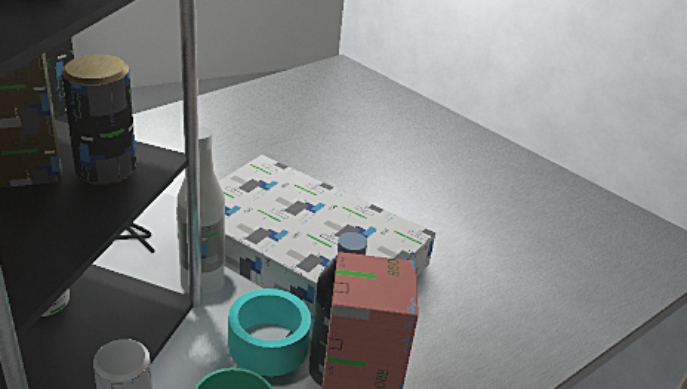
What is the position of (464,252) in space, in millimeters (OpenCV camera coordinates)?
(172, 83, 1065)

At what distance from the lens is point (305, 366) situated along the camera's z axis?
0.850 metres

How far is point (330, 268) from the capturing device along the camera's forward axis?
0.757m

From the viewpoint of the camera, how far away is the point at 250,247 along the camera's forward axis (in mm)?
928

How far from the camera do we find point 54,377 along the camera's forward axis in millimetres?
774

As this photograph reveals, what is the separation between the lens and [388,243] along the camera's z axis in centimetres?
96.6

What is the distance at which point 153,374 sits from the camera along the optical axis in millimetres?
808

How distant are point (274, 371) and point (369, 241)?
229 millimetres

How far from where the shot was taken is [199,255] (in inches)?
33.93

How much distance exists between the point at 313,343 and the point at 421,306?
0.200 meters

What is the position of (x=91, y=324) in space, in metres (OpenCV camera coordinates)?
(-0.310, 0.161, 0.848)

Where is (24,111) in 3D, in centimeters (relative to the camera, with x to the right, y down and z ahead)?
(-31.0, -8.1, 66.2)

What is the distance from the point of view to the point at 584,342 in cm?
93.7

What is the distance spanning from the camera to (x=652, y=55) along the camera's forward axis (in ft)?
3.660
